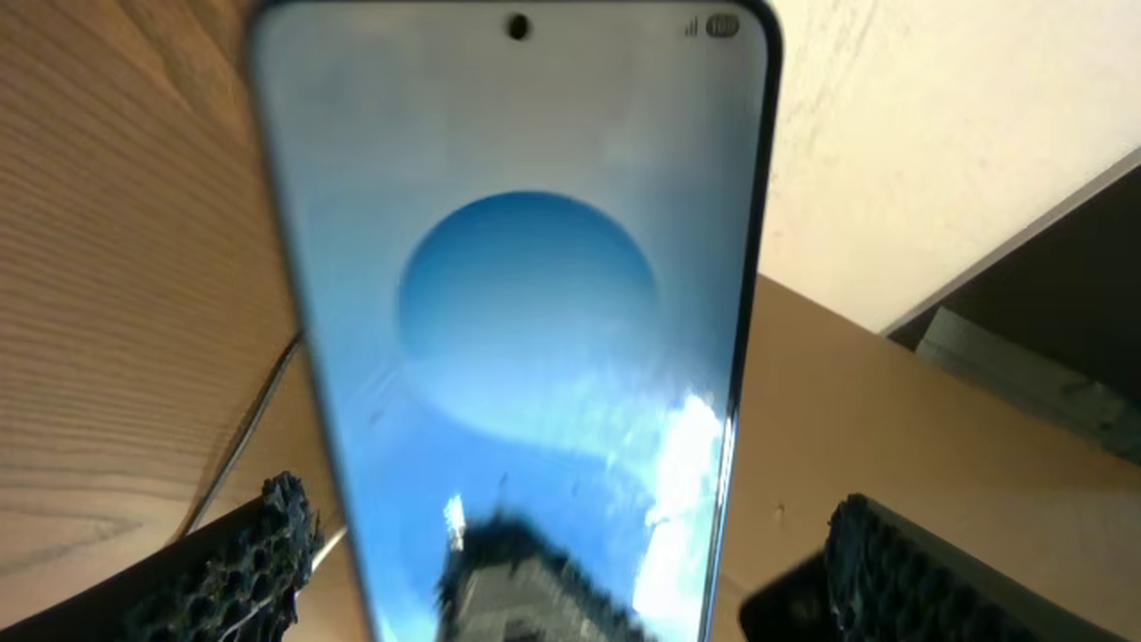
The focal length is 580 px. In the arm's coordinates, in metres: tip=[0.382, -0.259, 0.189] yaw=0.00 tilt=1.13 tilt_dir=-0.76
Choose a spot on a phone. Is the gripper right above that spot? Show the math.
Phone: at (521, 143)
Where the gripper would land: (441, 436)
Gap right in the picture: about 0.036 m
Gap up in the picture: about 0.036 m
Picture right, in the arm's axes = (cos(yaw), sin(yaw)) = (cos(0.00), sin(0.00)) = (1.000, 0.000)
Picture up, in the arm's axes = (-sin(yaw), cos(yaw)) = (0.000, 1.000)
Move = gap right * picture right + gap up * picture up = 0.036 * (1.000, 0.000) + 0.036 * (0.000, 1.000) = (0.036, 0.036) m
Target = tip + move = (0.382, -0.259) + (0.036, 0.036) = (0.418, -0.223) m
Distance to move = sqrt(0.036^2 + 0.036^2) = 0.051 m
Lined up (within 0.02 m)? 0.051 >= 0.02, so no
